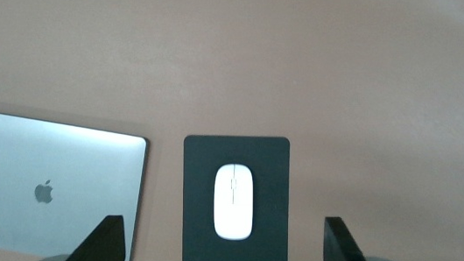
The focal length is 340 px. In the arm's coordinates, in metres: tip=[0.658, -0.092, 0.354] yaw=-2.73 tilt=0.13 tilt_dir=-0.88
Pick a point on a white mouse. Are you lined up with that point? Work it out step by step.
White mouse: at (234, 198)
Where the gripper would land: (247, 154)
Gap right in the image ~ -0.021 m
Gap up in the image ~ -0.062 m
Image right, in the arm's axes = (cos(yaw), sin(yaw)) = (cos(-2.73), sin(-2.73)) = (-0.916, -0.400)
Image up, in the arm's axes = (-sin(yaw), cos(yaw)) = (0.400, -0.916)
Move = gap right * image right + gap up * image up = -0.021 * (-0.916, -0.400) + (-0.062) * (0.400, -0.916) = (-0.006, 0.065) m
New position = tip + move = (0.658, -0.092) + (-0.006, 0.065) = (0.652, -0.027) m
Length of the move = sqrt((-0.006)**2 + 0.065**2) = 0.065 m
Lined up (within 0.02 m)? 0.065 >= 0.02, so no
